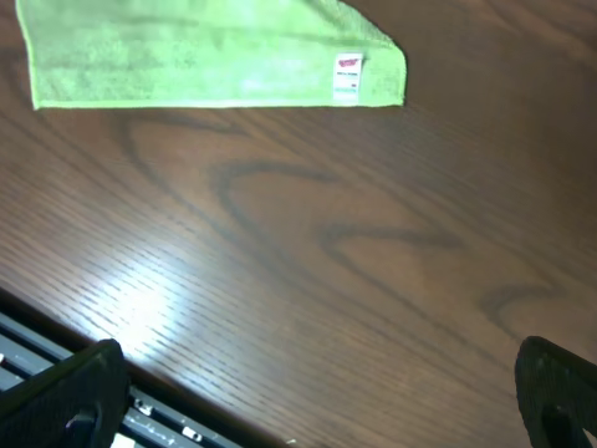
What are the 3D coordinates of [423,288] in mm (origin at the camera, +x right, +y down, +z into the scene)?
(99, 50, 314)

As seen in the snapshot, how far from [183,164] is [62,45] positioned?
0.483ft

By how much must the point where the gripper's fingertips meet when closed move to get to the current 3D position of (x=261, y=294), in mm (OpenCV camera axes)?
(-32, 21, 225)

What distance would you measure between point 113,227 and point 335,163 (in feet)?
0.61

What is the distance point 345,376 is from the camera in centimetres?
31.1

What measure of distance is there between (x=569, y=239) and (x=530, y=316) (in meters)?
0.07

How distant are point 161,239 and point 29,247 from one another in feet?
0.35

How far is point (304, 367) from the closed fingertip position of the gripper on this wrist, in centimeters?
23.1

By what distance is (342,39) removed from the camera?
329 millimetres

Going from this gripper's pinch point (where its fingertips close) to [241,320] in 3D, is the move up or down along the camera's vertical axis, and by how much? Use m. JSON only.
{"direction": "down", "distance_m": 0.041}

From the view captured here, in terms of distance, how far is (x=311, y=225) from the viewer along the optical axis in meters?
0.32

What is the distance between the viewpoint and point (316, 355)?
1.028 ft

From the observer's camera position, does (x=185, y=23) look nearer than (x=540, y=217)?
No

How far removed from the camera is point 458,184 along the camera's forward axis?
1.046 feet

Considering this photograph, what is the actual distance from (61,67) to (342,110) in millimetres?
238

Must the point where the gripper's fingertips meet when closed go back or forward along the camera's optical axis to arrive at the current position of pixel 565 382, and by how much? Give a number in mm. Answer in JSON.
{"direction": "back", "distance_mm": 20}

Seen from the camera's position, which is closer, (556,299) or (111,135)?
(556,299)

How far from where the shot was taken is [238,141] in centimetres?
33.1

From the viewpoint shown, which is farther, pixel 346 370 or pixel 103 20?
pixel 103 20

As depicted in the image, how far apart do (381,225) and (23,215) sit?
0.29 meters

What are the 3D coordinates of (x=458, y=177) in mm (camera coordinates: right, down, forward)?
(129, -38, 320)

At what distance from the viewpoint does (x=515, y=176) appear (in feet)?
1.04

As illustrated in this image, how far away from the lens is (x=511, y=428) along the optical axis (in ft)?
0.99

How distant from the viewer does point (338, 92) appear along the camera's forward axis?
32.7cm

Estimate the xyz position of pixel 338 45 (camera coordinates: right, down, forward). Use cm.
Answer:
(3.4, -14.6, 32.8)
